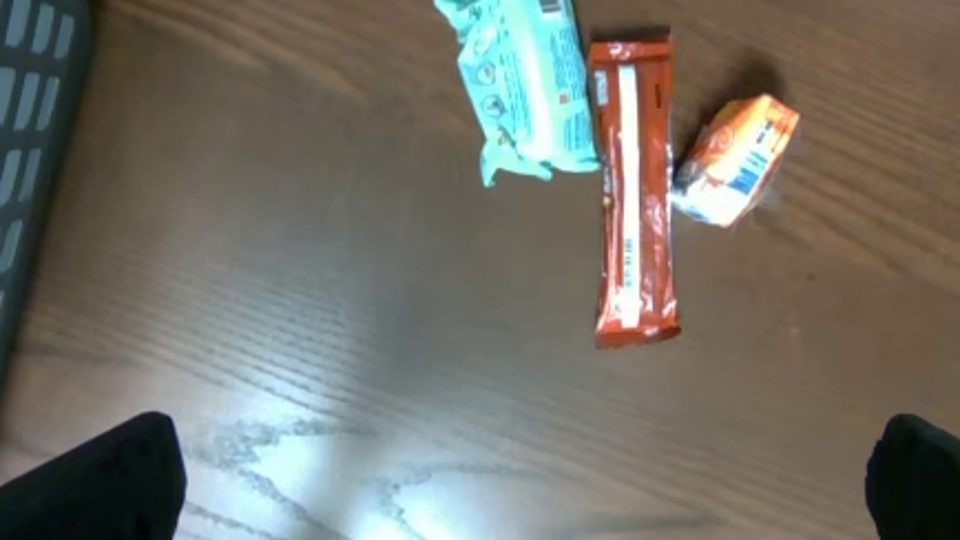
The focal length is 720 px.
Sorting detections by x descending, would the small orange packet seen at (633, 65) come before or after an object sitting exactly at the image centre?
before

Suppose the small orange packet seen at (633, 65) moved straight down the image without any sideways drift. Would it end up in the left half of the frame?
no

